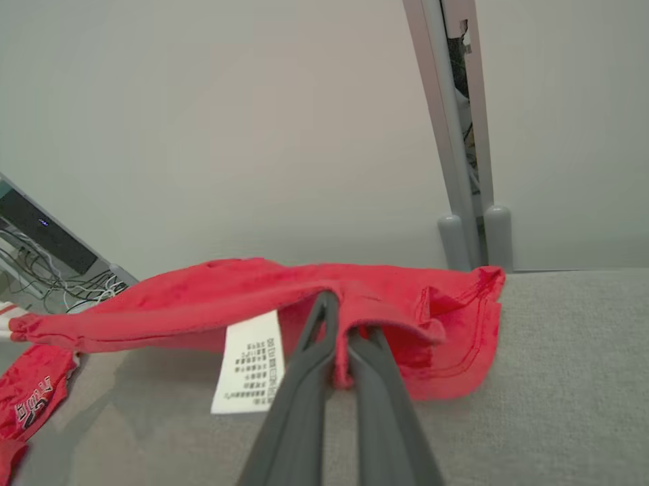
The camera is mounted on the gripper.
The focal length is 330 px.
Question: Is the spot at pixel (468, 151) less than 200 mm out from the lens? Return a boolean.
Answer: False

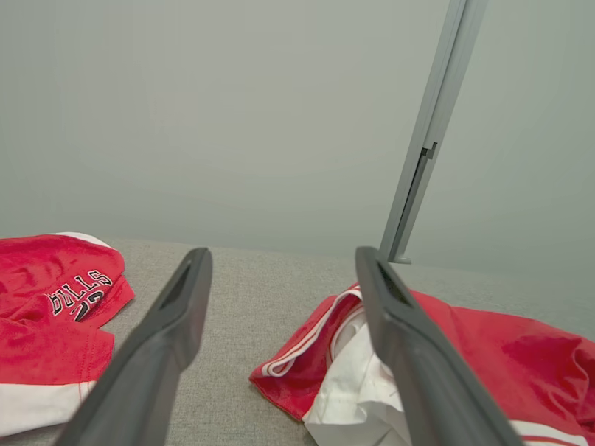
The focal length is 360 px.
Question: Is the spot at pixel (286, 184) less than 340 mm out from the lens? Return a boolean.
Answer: False

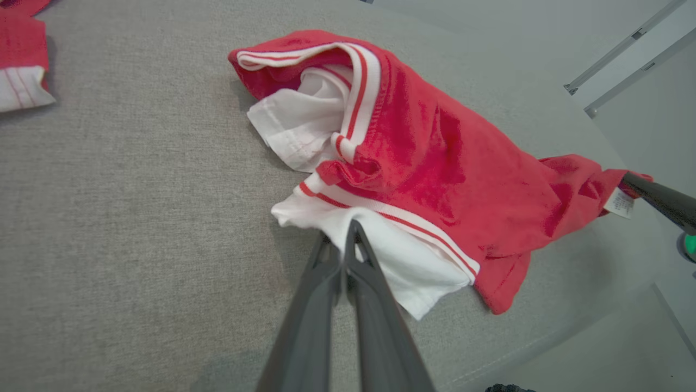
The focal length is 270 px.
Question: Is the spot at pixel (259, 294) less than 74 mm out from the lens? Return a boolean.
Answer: False

